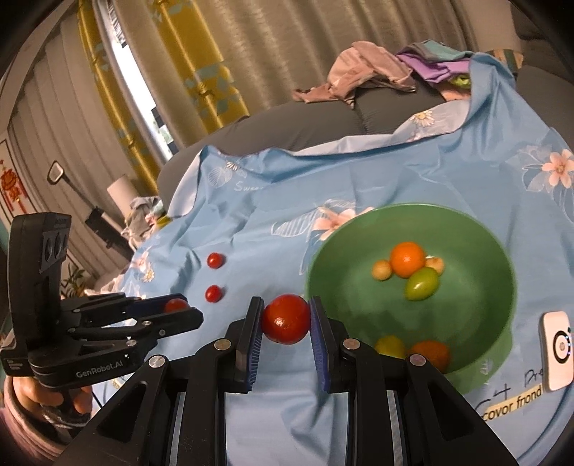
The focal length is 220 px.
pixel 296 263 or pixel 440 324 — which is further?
pixel 296 263

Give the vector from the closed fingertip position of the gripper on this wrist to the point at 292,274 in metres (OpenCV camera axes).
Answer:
(0.009, 0.007, 0.202)

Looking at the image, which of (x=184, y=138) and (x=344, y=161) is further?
(x=184, y=138)

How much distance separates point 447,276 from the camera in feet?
0.70

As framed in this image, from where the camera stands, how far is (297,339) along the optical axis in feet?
0.34

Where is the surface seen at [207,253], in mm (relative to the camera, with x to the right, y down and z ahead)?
(-163, 15, 436)

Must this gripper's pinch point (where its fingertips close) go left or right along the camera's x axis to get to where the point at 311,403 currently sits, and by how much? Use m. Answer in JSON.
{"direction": "right", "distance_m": 0.021}

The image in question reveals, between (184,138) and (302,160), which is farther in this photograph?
(184,138)

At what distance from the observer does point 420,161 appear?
0.38m

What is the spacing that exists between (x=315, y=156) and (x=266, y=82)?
1.971 ft

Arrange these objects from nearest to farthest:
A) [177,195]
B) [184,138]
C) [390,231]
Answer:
[390,231]
[177,195]
[184,138]

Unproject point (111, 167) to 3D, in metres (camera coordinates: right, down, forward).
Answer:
(-1.179, -0.525, 1.072)

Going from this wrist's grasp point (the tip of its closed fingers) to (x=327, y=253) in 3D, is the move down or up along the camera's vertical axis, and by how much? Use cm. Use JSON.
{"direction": "up", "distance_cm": 2.8}

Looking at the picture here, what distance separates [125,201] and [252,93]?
0.93m

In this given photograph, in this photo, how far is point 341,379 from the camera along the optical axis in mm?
66

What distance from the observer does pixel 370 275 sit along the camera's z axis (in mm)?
266

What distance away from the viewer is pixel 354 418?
4.6 cm

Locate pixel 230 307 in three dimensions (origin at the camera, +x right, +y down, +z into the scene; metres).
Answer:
(-0.086, 0.095, 0.326)

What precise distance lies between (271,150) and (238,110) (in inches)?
23.53

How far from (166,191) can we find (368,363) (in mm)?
870

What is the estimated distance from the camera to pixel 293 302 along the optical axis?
0.11 m

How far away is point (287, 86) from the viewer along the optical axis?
2.775ft

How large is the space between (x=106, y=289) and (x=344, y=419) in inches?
37.93

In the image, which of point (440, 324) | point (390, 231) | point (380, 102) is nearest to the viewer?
point (440, 324)

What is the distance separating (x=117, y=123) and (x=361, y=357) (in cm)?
150.8

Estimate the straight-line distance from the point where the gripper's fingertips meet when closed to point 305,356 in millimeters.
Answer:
101

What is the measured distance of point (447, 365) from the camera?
0.13m
